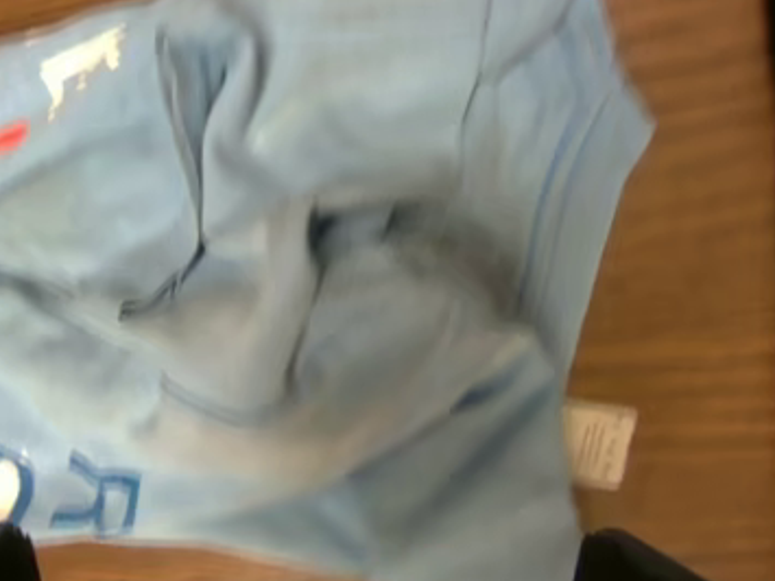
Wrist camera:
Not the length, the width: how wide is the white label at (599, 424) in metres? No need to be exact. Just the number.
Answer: 0.02
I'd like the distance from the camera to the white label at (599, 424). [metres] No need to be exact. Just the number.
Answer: 0.23
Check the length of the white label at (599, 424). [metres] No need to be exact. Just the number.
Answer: 0.03
